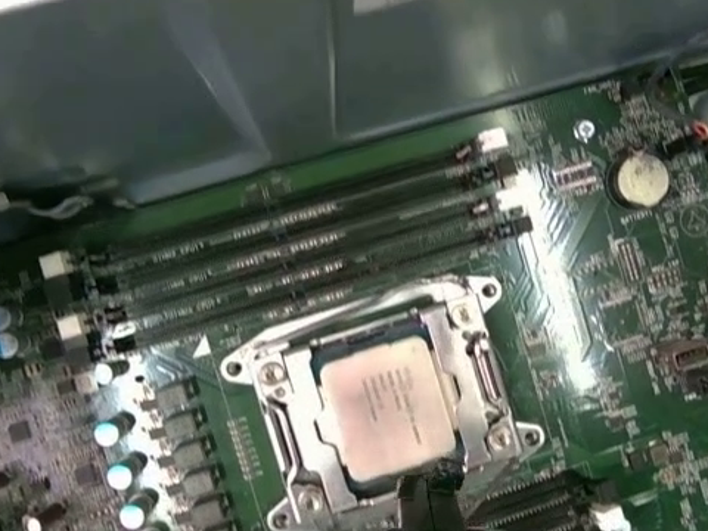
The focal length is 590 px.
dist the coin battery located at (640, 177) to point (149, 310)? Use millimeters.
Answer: 183 mm
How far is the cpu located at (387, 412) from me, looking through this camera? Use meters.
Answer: 0.202 m
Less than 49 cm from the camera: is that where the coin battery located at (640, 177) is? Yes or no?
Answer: yes
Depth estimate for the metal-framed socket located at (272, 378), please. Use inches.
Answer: 8.0 in
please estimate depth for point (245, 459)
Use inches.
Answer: 8.2 in
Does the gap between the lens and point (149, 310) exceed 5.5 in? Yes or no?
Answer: yes
